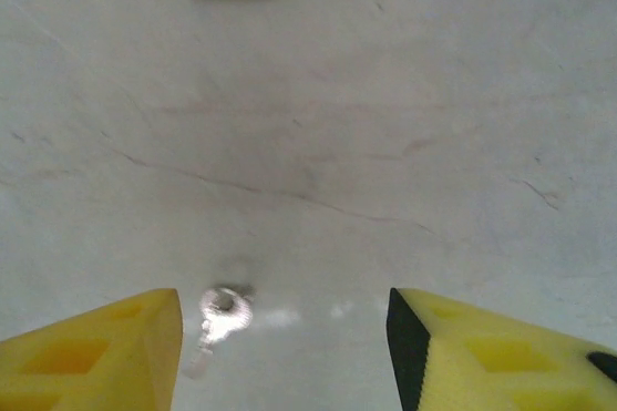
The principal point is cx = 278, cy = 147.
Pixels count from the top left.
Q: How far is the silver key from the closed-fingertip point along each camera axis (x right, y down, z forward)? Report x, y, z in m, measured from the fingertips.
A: (-0.019, 0.018, 0.049)
